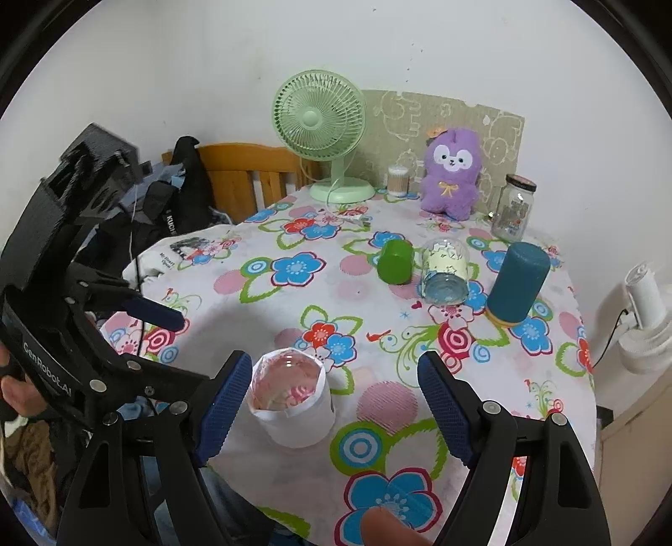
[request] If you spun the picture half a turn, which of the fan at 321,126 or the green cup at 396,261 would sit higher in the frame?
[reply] the green cup
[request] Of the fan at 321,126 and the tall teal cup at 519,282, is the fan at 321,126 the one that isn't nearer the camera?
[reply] yes
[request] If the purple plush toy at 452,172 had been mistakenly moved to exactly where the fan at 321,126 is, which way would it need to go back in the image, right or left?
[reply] right
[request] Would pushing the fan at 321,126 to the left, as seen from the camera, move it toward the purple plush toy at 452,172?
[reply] no
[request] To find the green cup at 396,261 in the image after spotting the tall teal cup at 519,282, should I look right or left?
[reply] left
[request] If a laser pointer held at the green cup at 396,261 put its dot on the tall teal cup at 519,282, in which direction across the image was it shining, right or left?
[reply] right
